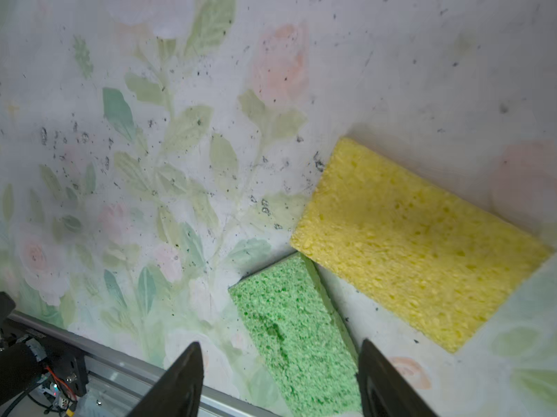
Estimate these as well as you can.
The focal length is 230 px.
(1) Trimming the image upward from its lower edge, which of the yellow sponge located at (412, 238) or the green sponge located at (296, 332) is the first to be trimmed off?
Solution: the green sponge
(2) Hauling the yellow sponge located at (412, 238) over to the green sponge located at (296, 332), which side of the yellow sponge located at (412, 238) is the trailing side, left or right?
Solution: right
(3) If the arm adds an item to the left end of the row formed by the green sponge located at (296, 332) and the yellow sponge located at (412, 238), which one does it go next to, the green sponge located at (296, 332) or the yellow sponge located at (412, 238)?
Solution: the green sponge
